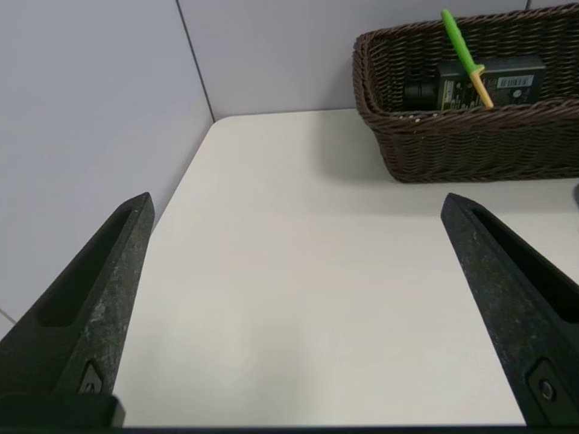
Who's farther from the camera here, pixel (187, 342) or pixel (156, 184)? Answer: pixel (156, 184)
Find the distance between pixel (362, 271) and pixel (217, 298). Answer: 13.1 cm
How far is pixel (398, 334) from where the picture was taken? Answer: 30.1 cm
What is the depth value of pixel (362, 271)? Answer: 34.6 cm
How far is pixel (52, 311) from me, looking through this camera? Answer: 7.4 cm
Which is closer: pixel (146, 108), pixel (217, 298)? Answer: pixel (217, 298)
